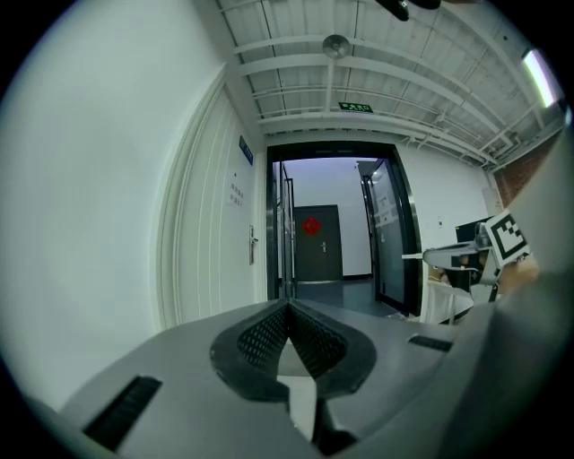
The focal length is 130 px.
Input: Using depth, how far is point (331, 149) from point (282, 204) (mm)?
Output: 1065
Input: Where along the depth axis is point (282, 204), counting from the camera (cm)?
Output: 171.3
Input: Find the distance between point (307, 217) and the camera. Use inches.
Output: 164.4
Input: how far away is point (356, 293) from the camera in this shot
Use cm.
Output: 242.8
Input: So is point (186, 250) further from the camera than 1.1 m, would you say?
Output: no
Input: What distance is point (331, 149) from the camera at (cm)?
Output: 167.4
